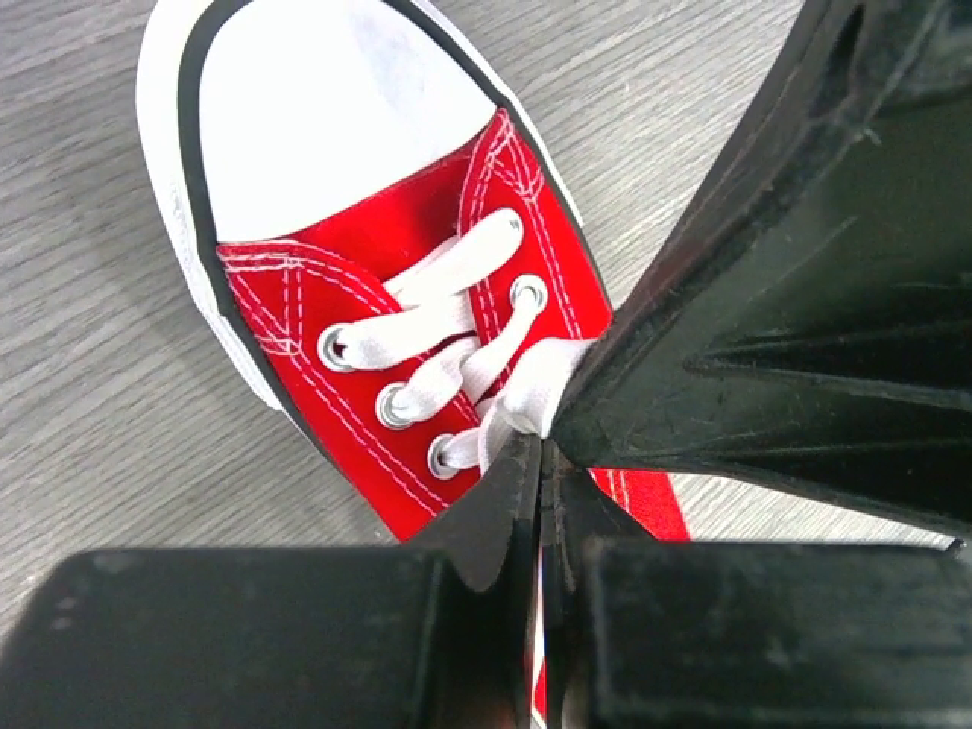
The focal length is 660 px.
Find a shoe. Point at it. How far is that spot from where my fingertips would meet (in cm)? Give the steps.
Where the fingertips would meet: at (535, 447), depth ≈ 14.9 cm
Shoe: at (368, 211), depth ≈ 13.1 cm
Forward = object depth - fingertip depth = 13.1 - 14.9 = -1.8 cm
Right of the fingertips ≈ -3.3 cm
Down from the fingertips ≈ -4.9 cm
Total distance = sqrt(forward^2 + right^2 + down^2) = sqrt((-1.8)^2 + (-3.3)^2 + (-4.9)^2) = 6.2 cm
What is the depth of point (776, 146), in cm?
6.3
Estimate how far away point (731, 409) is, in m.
0.096
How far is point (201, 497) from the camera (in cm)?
16.2
